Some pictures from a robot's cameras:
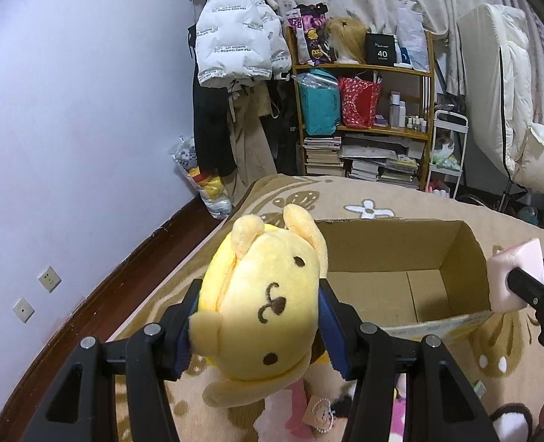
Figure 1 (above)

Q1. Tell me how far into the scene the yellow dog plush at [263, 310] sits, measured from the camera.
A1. around 8.9 cm

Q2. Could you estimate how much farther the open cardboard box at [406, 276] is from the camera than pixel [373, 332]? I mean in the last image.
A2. around 25.0 cm

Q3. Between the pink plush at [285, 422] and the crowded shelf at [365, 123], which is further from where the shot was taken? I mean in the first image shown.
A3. the crowded shelf

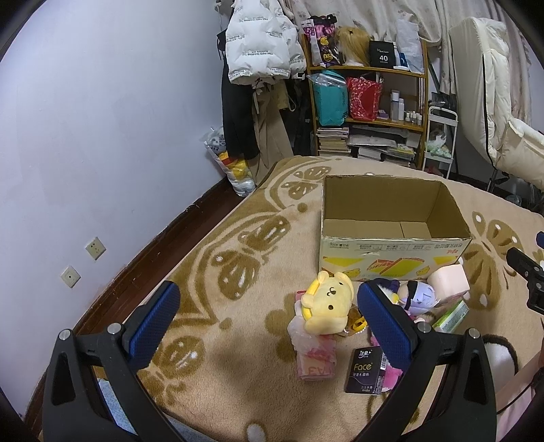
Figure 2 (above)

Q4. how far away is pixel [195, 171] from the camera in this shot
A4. around 121.2 cm

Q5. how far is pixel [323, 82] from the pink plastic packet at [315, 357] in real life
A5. around 118.7 cm

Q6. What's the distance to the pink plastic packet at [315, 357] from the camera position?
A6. around 21.2 cm

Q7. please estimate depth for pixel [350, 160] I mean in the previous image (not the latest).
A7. around 116.8 cm

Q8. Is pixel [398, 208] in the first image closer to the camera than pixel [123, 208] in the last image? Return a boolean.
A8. true

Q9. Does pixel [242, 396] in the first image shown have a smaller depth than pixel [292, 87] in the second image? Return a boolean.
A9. true

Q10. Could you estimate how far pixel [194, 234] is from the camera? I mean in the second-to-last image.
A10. around 129.2 cm

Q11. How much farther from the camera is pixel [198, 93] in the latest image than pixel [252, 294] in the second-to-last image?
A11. 94.5 cm

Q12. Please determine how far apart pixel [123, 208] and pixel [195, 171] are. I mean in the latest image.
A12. around 50.4 cm

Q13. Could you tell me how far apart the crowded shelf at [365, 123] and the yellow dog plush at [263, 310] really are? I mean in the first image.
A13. around 114.9 cm

